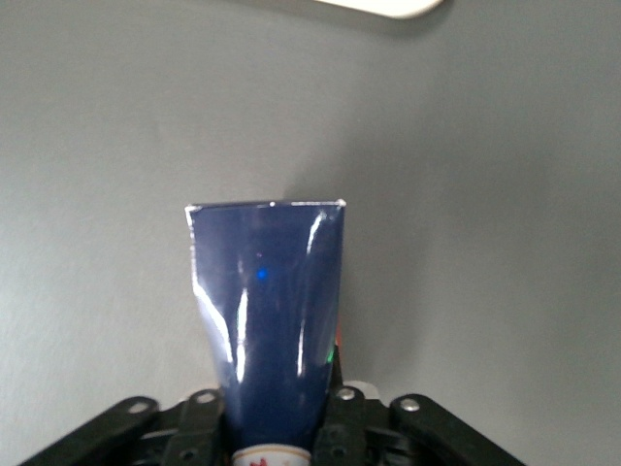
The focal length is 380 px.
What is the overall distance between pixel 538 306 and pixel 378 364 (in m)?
0.12

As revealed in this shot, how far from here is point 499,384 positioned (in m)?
0.27

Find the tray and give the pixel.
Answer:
(388, 7)

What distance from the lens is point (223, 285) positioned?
0.320 ft

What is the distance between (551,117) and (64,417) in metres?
0.38

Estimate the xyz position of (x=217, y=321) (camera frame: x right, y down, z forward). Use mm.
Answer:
(-26, 22, 101)

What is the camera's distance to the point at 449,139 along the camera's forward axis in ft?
0.80

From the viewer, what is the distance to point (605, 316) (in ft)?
0.86

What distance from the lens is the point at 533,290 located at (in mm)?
258

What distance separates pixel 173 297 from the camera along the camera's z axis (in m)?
0.24

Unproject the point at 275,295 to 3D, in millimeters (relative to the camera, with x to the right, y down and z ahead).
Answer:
(-10, 15, 96)

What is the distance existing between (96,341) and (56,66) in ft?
0.57

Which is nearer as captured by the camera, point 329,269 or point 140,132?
point 329,269

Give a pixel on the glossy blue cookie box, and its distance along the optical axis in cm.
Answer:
(267, 302), 9.6 cm

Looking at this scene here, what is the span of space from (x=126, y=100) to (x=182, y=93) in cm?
3.5

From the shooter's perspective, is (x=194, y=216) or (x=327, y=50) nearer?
(x=194, y=216)

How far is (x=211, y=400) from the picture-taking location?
0.375 feet

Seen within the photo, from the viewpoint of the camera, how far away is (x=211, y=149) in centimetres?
23.6
